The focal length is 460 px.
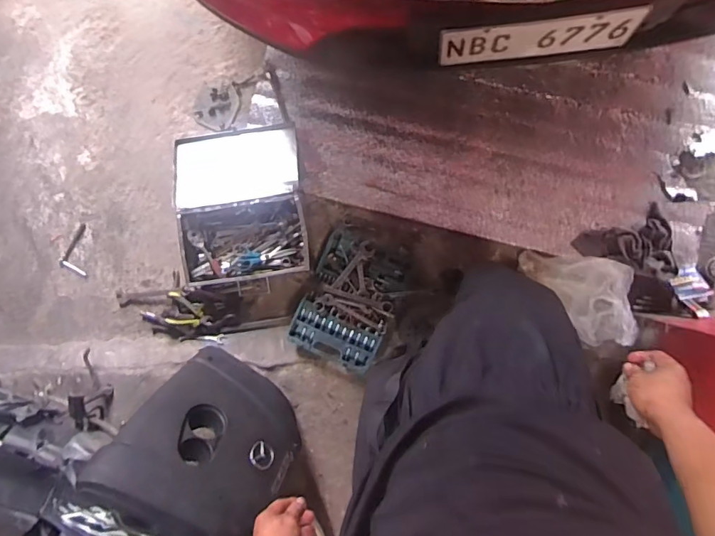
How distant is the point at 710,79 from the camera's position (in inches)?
54.55

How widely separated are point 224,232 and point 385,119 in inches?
24.58

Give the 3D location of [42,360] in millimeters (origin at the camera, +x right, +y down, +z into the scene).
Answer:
(-1067, 314, 1567)

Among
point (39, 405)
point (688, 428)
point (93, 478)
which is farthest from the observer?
point (39, 405)

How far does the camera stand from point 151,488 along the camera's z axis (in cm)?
102.0

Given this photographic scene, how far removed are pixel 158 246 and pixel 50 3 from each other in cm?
92.0

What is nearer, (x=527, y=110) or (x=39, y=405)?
(x=39, y=405)

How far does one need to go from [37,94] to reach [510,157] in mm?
1631

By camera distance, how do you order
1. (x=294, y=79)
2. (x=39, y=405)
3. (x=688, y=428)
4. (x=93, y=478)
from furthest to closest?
(x=294, y=79) → (x=39, y=405) → (x=93, y=478) → (x=688, y=428)

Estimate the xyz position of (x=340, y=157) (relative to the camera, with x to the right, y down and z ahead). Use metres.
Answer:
(-0.054, -0.354, 1.486)

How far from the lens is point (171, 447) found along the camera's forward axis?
1.084 metres

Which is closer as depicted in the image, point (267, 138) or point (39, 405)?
point (39, 405)

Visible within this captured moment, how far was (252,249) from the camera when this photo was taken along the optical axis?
1451 millimetres

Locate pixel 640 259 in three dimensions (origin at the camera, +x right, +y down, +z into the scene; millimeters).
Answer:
(825, -26, 1356)

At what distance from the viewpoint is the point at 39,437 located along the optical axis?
118.1cm

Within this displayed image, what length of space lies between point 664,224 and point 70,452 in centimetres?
173.3

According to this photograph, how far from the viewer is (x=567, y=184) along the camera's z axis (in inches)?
55.39

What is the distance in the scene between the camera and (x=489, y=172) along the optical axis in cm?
145.6

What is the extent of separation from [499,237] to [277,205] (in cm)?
68.8

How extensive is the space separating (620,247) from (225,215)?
1197 millimetres

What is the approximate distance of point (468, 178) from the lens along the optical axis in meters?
1.465

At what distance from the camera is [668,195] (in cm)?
138.0

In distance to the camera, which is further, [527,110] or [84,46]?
[84,46]
